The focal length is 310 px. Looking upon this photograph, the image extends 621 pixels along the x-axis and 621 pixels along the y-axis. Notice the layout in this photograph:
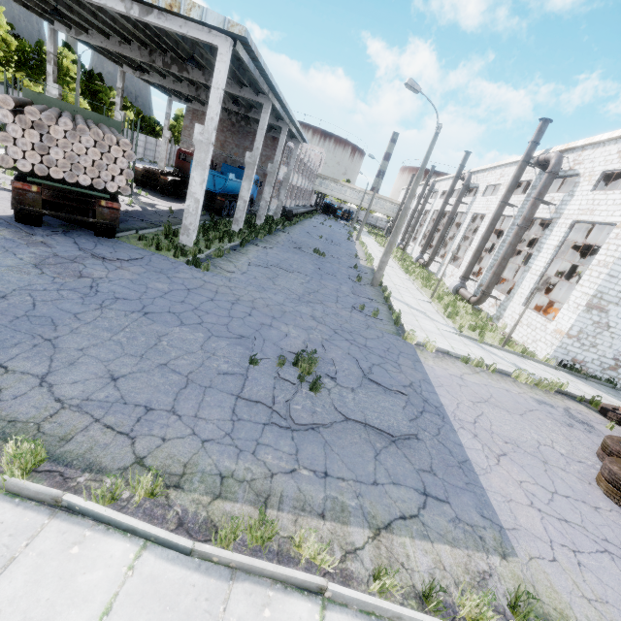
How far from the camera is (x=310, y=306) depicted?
11852 millimetres

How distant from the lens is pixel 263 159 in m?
31.7

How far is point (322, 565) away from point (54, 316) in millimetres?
6608

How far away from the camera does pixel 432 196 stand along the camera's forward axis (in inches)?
1796

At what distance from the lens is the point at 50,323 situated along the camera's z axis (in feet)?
19.9

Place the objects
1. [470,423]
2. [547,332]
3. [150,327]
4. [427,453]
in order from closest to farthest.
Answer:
[427,453]
[150,327]
[470,423]
[547,332]

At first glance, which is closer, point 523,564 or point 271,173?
point 523,564

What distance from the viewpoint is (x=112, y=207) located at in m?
10.8

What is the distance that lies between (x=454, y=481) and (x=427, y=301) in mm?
15044

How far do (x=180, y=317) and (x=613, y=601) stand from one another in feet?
30.5

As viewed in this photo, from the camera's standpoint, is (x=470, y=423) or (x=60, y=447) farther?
(x=470, y=423)

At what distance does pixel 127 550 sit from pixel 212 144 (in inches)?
528

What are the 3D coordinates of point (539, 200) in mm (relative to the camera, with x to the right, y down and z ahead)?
(13603, -6556, 18484)

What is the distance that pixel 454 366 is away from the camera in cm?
1091

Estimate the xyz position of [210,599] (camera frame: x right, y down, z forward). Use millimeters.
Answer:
(-988, 2840, 3055)

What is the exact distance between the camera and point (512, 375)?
11719 mm

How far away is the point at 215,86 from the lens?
39.0 feet

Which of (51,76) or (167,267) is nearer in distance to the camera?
(167,267)

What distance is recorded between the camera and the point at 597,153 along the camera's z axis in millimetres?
16594

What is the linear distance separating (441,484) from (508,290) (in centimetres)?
2556

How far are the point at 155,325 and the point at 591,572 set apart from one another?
357 inches

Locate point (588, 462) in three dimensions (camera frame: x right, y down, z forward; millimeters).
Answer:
(6995, 3821, 7812)

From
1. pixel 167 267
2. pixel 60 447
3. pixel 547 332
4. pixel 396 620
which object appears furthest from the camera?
pixel 547 332
